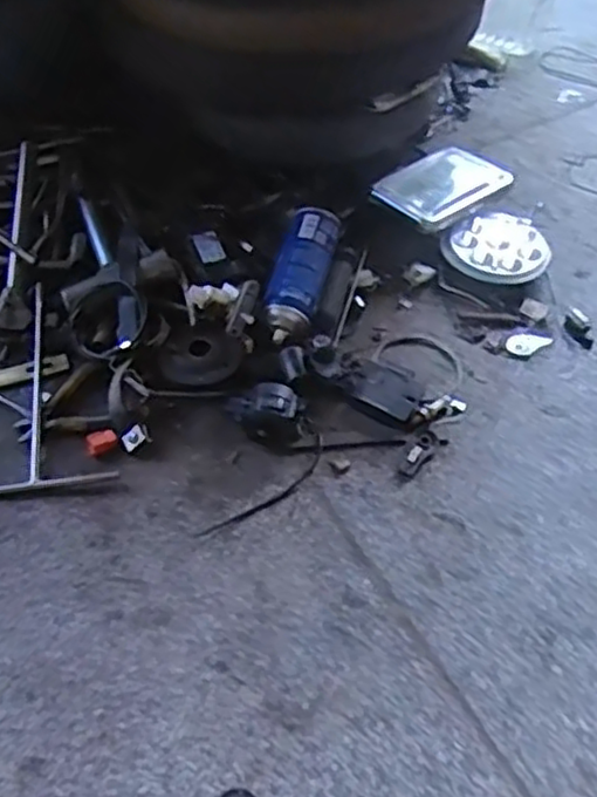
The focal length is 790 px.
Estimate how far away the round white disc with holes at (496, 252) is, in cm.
105.3
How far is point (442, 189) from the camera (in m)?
1.089
